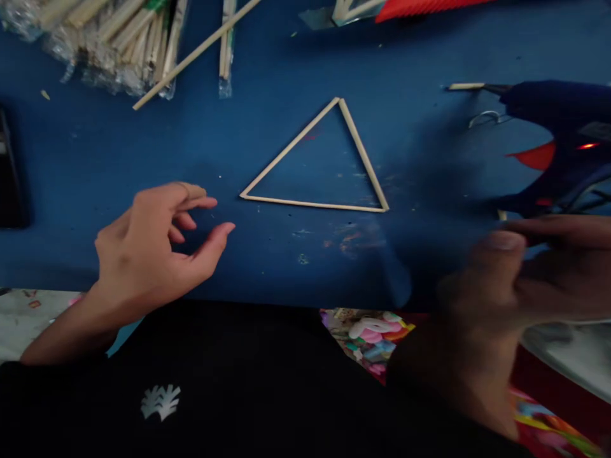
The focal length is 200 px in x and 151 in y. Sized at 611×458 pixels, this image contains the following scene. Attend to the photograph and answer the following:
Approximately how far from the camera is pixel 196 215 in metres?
0.182

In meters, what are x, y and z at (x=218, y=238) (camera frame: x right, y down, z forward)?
(-0.068, 0.010, 0.158)

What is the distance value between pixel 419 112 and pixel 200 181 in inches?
8.34

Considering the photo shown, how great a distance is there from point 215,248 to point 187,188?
0.231ft

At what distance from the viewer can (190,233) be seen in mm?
181

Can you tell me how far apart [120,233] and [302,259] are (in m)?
0.181

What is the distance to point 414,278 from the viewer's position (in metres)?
0.292

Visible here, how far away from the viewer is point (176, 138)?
6.31 inches

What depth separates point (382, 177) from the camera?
0.248 meters

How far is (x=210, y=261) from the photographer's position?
150 mm

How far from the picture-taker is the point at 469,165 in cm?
27.8

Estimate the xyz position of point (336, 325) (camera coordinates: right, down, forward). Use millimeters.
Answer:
(157, 779, 1449)

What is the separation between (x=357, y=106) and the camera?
0.716 ft

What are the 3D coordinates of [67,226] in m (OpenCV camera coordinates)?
(-0.239, -0.004, 0.137)

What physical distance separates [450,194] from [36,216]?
1.391 feet

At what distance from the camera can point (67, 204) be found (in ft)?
0.433

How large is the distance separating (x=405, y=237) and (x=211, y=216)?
0.200 meters
